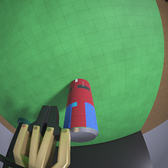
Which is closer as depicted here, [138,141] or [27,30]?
[27,30]

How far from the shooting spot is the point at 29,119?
0.982 feet

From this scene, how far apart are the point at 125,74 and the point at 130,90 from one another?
0.063 metres

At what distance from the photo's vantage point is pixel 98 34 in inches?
5.95

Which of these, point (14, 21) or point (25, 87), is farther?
point (25, 87)

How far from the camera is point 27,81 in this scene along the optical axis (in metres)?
0.198

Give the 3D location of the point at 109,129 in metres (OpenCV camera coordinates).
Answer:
(0.129, 0.225, 0.361)

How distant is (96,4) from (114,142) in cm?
68.7

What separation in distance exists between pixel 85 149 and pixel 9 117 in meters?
0.537

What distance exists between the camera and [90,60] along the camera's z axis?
182mm

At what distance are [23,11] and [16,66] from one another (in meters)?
0.149

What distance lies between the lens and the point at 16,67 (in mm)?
172

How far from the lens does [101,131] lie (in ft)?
1.195

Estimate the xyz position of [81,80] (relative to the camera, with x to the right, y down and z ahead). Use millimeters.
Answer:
(-5, -8, 190)

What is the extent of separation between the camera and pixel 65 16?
0.413 ft

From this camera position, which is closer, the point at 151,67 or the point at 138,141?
the point at 151,67

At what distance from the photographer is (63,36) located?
5.86 inches
